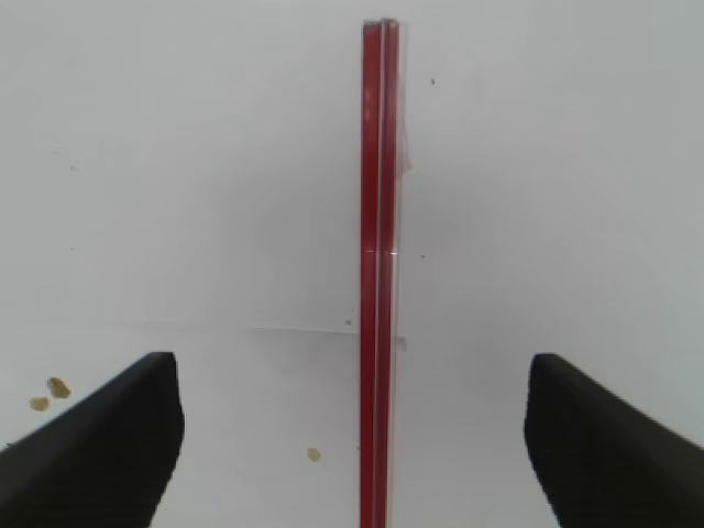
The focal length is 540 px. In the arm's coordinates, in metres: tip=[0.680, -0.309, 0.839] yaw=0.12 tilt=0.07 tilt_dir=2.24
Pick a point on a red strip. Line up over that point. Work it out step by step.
Red strip: at (372, 30)
Spot straight below the gripper: (360, 284)
Error right in the image ~ 0.003 m
Error up in the image ~ 0.079 m
Image right, in the arm's axes = (cos(yaw), sin(yaw)) = (cos(0.12), sin(0.12)) = (0.993, 0.120)
Image up, in the arm's axes = (-sin(yaw), cos(yaw)) = (-0.120, 0.993)
Move = error right * image right + error up * image up = 0.003 * (0.993, 0.120) + 0.079 * (-0.120, 0.993) = (-0.007, 0.079) m
Goal = tip + move = (0.680, -0.309) + (-0.007, 0.079) = (0.673, -0.230) m
Length of the move = sqrt((-0.007)**2 + 0.079**2) = 0.079 m
Lined up to begin with (within 0.02 m)? 0.079 >= 0.02, so no
